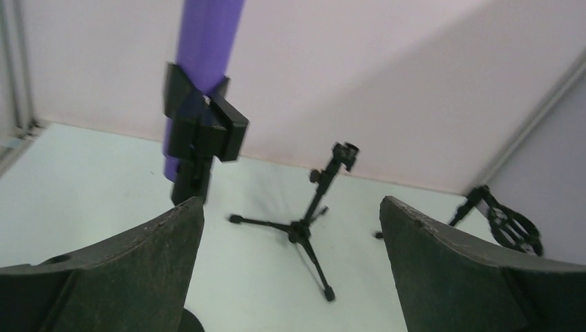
Input: How far does the hand need to go straight ahead to be even with the shock-mount stand @ (x=345, y=151)? Measure in centimetres. Just the number.
Output: 21.7
Input: Looking down from my wrist, is the shock-mount stand @ (x=345, y=151) off to my left? Return a boolean.
Output: false
